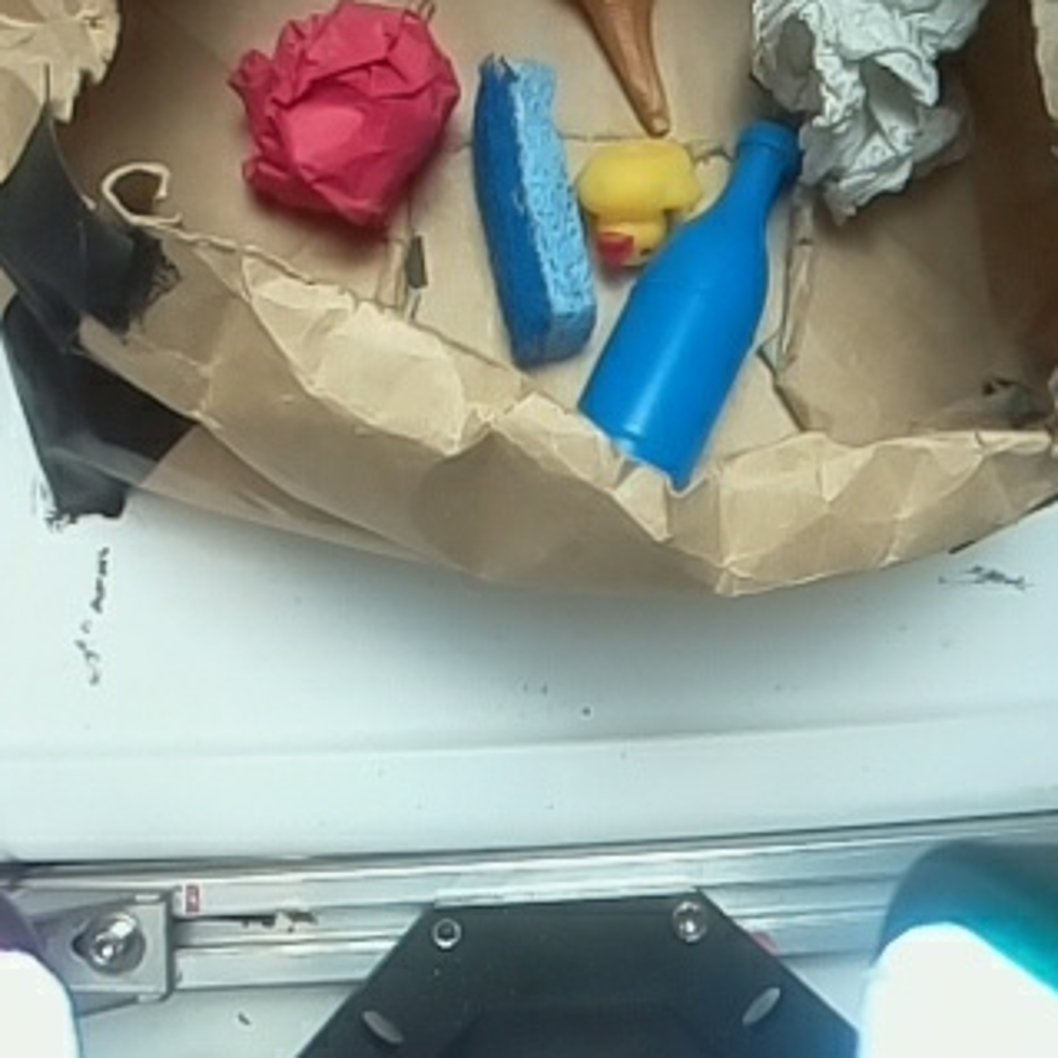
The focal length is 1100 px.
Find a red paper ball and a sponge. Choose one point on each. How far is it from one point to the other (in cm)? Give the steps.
Red paper ball: pixel (349, 107), depth ~ 25.3 cm
Sponge: pixel (538, 207), depth ~ 26.9 cm
Gap across the image ~ 4.9 cm
Depth gap = 26.9 - 25.3 = 1.6 cm
Distance = sqrt(gap across the image**2 + depth gap**2) = sqrt(4.9**2 + 1.6**2) = 5.2 cm
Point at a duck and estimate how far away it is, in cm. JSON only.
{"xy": [631, 187], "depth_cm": 27.5}
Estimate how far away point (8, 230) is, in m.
0.188
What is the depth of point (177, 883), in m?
0.281
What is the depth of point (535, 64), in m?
0.269
